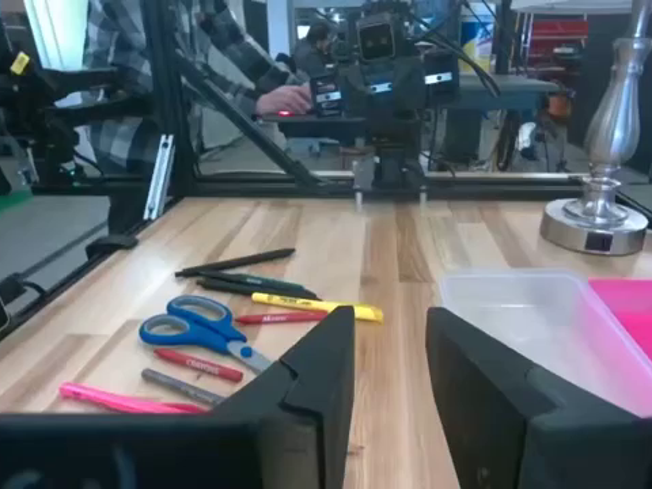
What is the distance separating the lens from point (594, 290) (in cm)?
41.0

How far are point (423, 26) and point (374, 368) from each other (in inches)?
17.99

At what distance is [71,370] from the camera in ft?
1.222

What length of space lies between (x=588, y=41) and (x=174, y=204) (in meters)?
3.779

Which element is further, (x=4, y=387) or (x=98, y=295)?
(x=98, y=295)

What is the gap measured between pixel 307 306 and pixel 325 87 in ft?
0.971

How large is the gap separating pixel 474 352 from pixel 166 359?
35.0 cm

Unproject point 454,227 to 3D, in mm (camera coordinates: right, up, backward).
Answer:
(185, 24, -627)

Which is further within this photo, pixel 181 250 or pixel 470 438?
pixel 181 250

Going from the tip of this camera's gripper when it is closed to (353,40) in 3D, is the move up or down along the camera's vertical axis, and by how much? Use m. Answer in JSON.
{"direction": "up", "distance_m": 0.277}

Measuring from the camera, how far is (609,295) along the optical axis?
1.339 feet

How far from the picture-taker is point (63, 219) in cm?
311.5

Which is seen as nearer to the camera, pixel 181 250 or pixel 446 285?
pixel 446 285

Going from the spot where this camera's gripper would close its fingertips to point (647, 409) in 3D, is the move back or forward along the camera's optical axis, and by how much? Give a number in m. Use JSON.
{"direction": "forward", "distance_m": 0.176}

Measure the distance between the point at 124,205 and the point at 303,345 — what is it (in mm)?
853

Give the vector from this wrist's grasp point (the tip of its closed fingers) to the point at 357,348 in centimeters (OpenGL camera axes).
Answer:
(1.2, -7.1, -27.5)

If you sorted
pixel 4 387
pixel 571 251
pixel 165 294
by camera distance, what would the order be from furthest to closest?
1. pixel 571 251
2. pixel 165 294
3. pixel 4 387

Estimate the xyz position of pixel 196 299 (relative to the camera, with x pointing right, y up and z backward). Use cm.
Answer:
(-13.0, -5.5, -45.1)

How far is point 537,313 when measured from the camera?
0.415 m

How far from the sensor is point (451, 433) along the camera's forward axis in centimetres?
8.6

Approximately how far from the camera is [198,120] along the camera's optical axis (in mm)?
767

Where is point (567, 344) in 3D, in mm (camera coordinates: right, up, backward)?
(209, -87, -371)

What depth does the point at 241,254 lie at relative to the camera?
22.33 inches

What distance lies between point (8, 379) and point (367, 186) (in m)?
0.540

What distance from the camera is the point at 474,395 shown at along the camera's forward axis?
75 millimetres

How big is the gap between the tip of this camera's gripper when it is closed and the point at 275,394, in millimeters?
51

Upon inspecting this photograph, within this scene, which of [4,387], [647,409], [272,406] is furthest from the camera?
[4,387]
